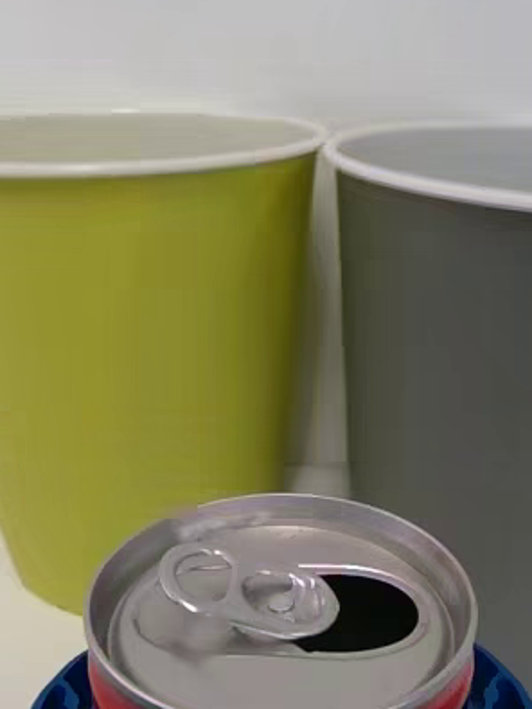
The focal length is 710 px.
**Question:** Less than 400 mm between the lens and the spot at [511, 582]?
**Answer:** Yep

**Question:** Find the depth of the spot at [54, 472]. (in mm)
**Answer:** 316 mm

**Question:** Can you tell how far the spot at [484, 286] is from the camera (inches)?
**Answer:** 8.8 in

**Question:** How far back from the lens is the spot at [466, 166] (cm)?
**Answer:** 37.3 cm

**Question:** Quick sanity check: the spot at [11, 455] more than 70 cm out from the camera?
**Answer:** Nope

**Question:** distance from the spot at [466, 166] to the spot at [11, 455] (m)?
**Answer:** 0.268 m

